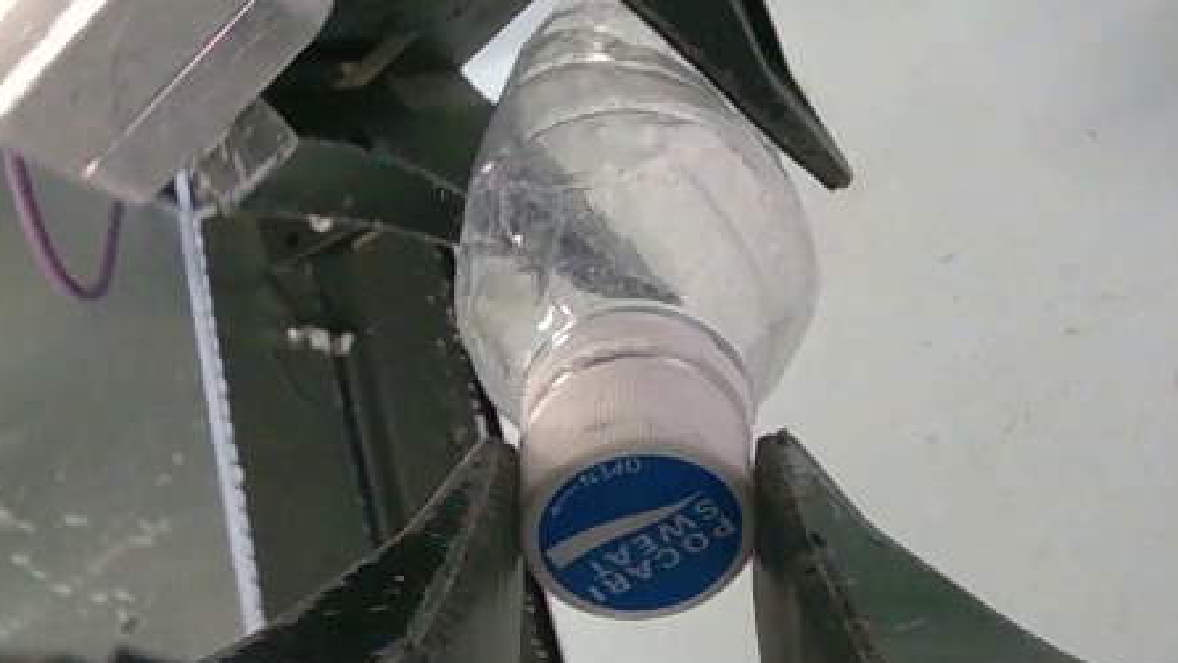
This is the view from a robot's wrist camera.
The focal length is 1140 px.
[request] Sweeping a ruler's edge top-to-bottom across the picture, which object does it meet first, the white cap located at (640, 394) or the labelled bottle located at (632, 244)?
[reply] the labelled bottle
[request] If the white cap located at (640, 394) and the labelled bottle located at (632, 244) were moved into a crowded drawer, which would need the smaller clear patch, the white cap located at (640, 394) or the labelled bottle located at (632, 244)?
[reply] the white cap
